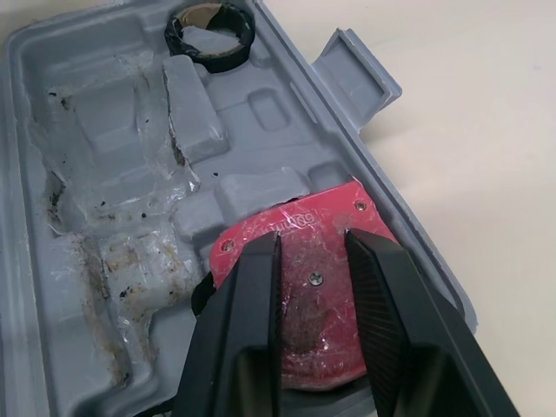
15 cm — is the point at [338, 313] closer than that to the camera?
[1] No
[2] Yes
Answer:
[2] Yes
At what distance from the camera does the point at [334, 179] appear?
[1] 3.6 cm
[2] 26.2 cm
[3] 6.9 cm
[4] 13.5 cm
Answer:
[4] 13.5 cm
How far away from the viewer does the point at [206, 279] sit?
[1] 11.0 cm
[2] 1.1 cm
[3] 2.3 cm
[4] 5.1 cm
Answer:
[1] 11.0 cm
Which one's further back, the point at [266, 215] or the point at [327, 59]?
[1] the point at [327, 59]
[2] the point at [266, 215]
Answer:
[1] the point at [327, 59]
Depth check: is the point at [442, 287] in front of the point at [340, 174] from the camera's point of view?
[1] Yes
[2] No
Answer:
[1] Yes
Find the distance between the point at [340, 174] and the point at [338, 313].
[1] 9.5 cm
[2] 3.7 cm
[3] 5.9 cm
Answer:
[3] 5.9 cm
